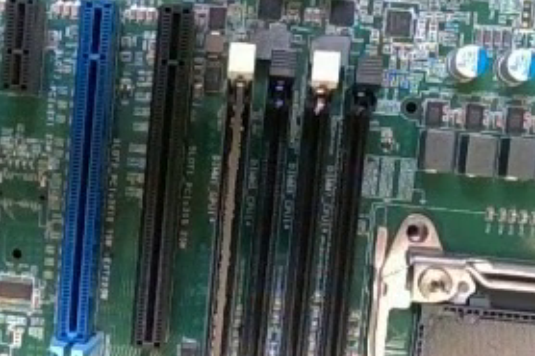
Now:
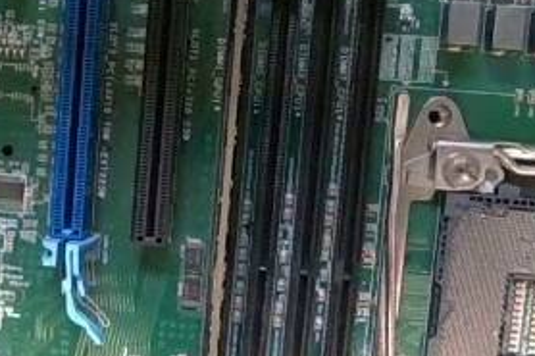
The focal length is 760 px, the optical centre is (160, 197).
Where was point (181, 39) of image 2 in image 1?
[179, 156]
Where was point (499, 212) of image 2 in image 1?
[470, 321]
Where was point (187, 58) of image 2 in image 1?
[184, 173]
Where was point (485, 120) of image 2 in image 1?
[459, 235]
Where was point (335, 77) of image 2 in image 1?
[321, 194]
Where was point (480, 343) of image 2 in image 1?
out of view
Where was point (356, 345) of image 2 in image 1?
out of view
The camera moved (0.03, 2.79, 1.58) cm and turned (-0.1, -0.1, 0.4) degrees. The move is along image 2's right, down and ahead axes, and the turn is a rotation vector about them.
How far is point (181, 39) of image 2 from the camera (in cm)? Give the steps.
Match in image 1: (179, 156)
Lens distortion: small
Corrected for the turn = (179, 156) rotated by (0.1, 0.1, -0.4) degrees = (180, 155)
Shift in y = 155 - 39 = 116 px
Pixels from centre = 155 - 197 = -42 px
Depth = (focal length * move down - pixels from centre * move ahead) / shift = (760 * 2.79 - (-42) * 1.58) / 116 = (2120.4 - (-66.36)) / 116 = 2186.76 / 116 = 18.9 cm
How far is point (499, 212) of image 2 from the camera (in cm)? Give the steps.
Match in image 1: (470, 321)
Lens distortion: small
Corrected for the turn = (470, 321) rotated by (0.1, 0.1, -0.4) degrees = (472, 318)
Shift in y = 318 - 212 = 106 px
Pixels from centre = 318 - 197 = 121 px
Depth = (focal length * move down - pixels from centre * move ahead) / shift = (760 * 2.79 - 121 * 1.58) / 106 = (2120.4 - 191.18) / 106 = 1929.22 / 106 = 18.2 cm
